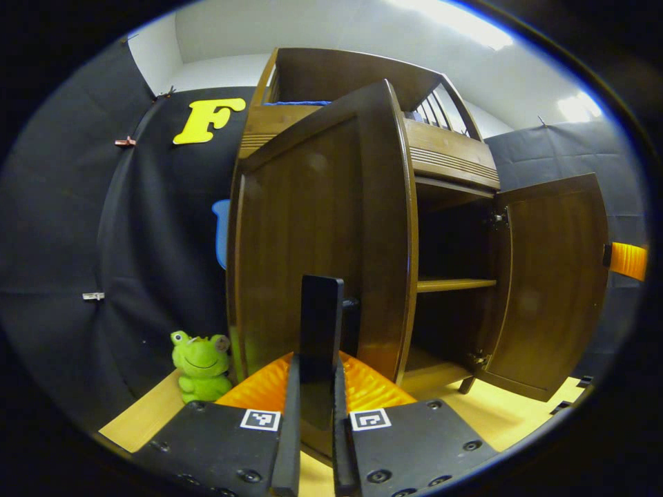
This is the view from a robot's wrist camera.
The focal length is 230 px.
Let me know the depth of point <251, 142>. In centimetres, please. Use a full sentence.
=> The camera depth at point <251, 142> is 33.7 cm.
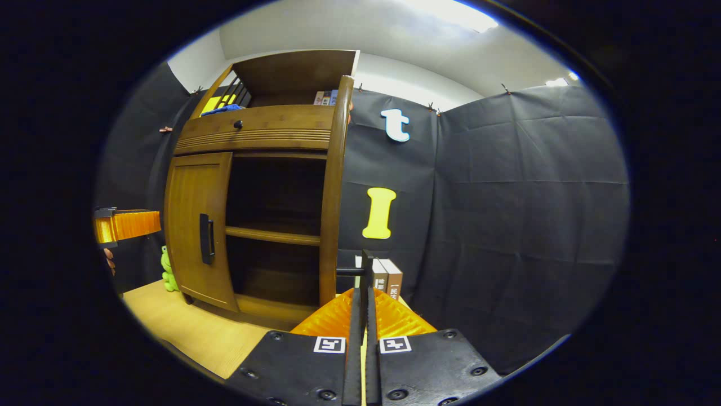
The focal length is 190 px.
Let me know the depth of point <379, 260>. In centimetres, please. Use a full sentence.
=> The camera depth at point <379, 260> is 62.1 cm.
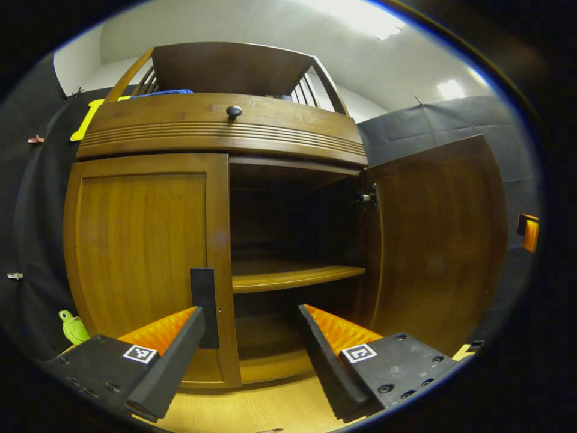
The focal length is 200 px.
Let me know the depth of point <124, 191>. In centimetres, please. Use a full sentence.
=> The camera depth at point <124, 191> is 20.1 cm.
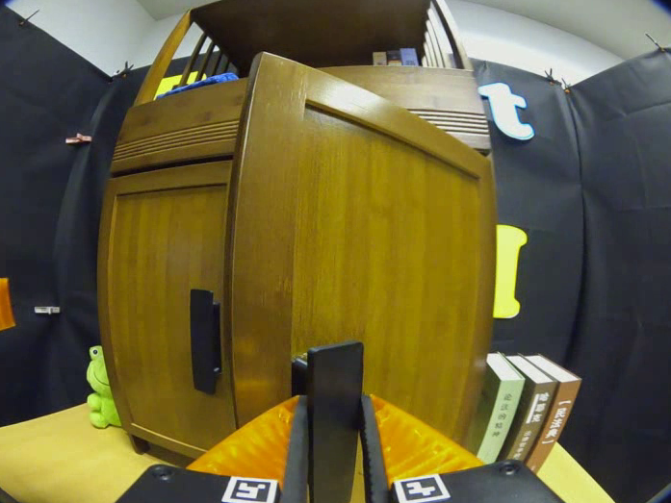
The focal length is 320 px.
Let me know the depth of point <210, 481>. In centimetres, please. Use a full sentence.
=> The camera depth at point <210, 481> is 5.6 cm.
